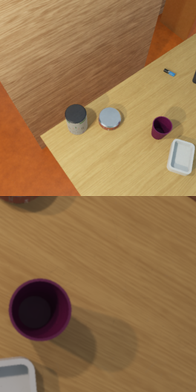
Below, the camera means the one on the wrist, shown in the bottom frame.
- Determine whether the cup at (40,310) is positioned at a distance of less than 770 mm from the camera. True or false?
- True
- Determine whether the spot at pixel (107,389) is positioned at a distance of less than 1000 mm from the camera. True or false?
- True
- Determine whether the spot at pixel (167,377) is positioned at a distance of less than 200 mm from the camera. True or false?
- False
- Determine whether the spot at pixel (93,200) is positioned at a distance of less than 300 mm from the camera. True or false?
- False
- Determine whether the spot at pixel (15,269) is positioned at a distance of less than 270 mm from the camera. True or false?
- False
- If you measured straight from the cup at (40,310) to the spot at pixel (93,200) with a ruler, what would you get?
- approx 168 mm
